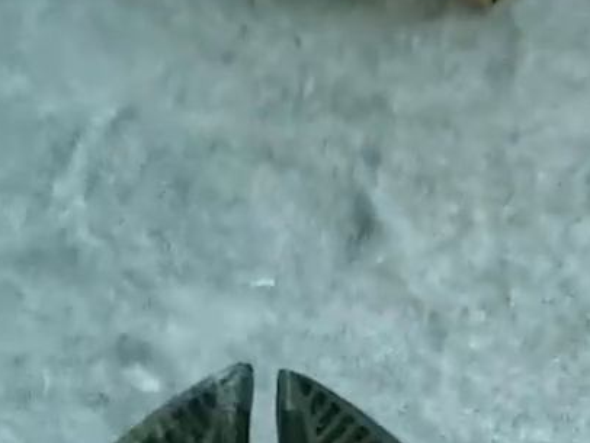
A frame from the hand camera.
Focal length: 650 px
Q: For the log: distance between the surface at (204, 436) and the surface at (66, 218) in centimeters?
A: 11.2
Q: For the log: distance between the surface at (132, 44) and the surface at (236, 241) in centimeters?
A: 7.3
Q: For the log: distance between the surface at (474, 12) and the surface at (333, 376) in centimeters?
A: 13.6
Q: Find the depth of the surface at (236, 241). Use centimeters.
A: 20.0
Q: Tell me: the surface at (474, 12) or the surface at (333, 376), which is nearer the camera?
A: surface at (333, 376)
